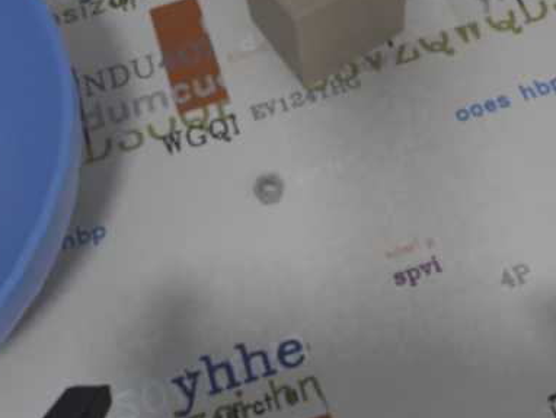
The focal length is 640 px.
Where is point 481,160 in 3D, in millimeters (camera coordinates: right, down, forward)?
(74, -18, 233)

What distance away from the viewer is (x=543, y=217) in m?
0.221

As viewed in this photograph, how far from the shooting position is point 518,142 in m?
0.234

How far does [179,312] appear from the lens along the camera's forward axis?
0.225m

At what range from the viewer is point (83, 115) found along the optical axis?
10.35 inches

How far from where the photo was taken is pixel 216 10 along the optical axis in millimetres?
276

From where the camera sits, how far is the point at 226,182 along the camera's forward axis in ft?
0.797

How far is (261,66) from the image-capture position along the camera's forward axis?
0.859 feet

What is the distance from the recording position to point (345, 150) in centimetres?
24.2

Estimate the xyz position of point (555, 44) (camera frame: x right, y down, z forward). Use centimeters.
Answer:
(10.8, -6.4, 24.8)

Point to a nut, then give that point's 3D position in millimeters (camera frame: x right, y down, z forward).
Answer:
[267, 182], at (-4, -10, 238)
